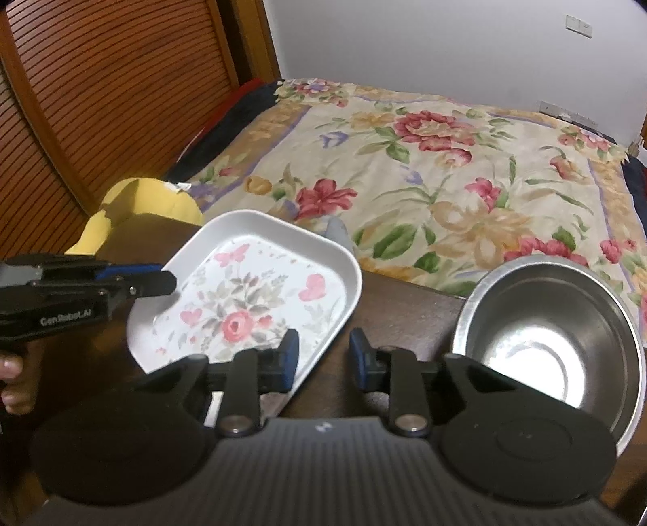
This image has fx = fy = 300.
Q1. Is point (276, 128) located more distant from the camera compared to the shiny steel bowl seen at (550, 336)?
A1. yes

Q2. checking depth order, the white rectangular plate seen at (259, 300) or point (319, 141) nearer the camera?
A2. the white rectangular plate seen at (259, 300)

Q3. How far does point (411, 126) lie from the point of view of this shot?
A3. ~844 millimetres

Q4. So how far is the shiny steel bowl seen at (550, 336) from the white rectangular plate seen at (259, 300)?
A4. ~200 millimetres

